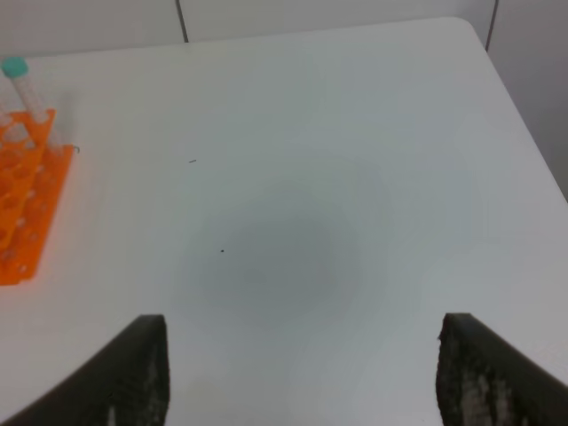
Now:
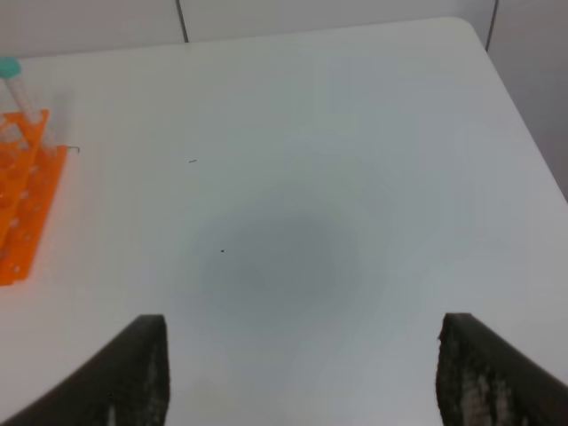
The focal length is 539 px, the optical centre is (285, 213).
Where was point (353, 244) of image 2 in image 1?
[354, 243]
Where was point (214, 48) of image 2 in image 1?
[217, 48]
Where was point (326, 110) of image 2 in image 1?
[327, 110]
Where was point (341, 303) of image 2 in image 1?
[342, 302]
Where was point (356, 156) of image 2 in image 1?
[357, 156]
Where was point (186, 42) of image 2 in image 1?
[186, 42]
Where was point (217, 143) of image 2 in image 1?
[220, 142]
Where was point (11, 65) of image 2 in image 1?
[19, 64]
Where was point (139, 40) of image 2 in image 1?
[143, 40]
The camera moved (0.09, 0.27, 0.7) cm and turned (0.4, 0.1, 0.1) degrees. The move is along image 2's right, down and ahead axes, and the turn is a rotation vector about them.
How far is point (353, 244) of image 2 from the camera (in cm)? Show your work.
Same point in image 1: (354, 243)
Lens distortion: small
Corrected for the turn = (354, 243) rotated by (-0.4, -0.1, -0.1) degrees = (353, 247)
Disparity in y = 247 - 244 = 3 px, too small to triangulate
Estimated depth ~ 46.5 cm
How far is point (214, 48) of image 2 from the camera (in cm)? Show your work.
Same point in image 1: (217, 48)
Lens distortion: small
Corrected for the turn = (217, 48) rotated by (-0.4, -0.1, -0.1) degrees = (216, 52)
Disparity in y = 52 - 48 = 4 px, too small to triangulate
Estimated depth ~ 67.6 cm
